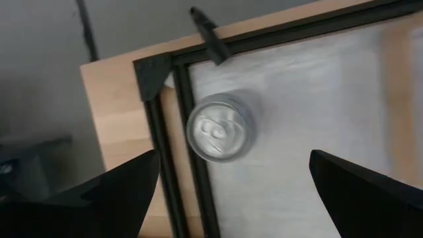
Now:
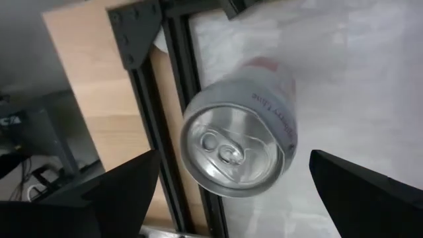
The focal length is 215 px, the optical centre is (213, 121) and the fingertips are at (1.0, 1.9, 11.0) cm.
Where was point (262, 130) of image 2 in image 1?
[235, 119]
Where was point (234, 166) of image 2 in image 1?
[222, 140]
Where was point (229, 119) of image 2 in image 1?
[217, 111]
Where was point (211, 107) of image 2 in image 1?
[207, 105]
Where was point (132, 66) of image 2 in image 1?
[147, 99]
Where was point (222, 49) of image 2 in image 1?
[212, 86]
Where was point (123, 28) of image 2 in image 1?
[143, 72]
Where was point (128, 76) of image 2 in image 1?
[143, 106]
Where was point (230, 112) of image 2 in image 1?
[217, 110]
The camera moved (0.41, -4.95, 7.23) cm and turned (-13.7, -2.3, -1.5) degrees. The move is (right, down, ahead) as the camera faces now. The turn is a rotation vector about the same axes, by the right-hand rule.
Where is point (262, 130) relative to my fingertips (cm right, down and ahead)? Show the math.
Match in image 1: (235, 119)
Lens distortion: small
With the camera's turn undone = (235, 119) rotated by (13.7, 2.3, 1.5) degrees = (245, 67)
Shift in y = 67 − 130 = -63 px
Pixels from centre = 67 − 121 = -54 px
Depth = (focal length × move down − pixels from centre × move ahead) / shift = (215 × (-4.95) − (-54) × 7.23) / (-63) = (-1064.25 − (-390.42)) / (-63) = -673.83 / (-63) = 10.7 cm
Right of the camera = (x − centre x) × depth / focal length = (262 − 213) × 10.7 / 215 = 2.4 cm
Down from the camera = (y − centre y) × depth / focal length = (130 − 121) × 10.7 / 215 = 0.4 cm
From the fingertips = (right, down, depth) − fingertips = (2.4, 0.4, 10.7) − (1.0, 1.9, 11.0) = (1.4, -1.5, -0.3) cm
Between the fingers? maybe
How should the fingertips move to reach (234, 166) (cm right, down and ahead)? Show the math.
Match in image 1: (222, 140)
Lens distortion: small
With the camera's turn undone = (222, 140) rotated by (13.7, 2.3, 1.5) degrees = (231, 89)
Shift in y = 89 − 166 = -77 px
Pixels from centre = 89 − 121 = -32 px
Depth = (focal length × move down − pixels from centre × move ahead) / shift = (215 × (-4.95) − (-32) × 7.23) / (-77) = (-1064.25 − (-231.36)) / (-77) = -832.89 / (-77) = 10.8 cm
Right of the camera = (x − centre x) × depth / focal length = (234 − 213) × 10.8 / 215 = 1.1 cm
Down from the camera = (y − centre y) × depth / focal length = (166 − 121) × 10.8 / 215 = 2.3 cm
From the fingertips = (right, down, depth) − fingertips = (1.1, 2.3, 10.8) − (1.0, 1.9, 11.0) = (0.1, 0.4, -0.2) cm
Between the fingers? yes
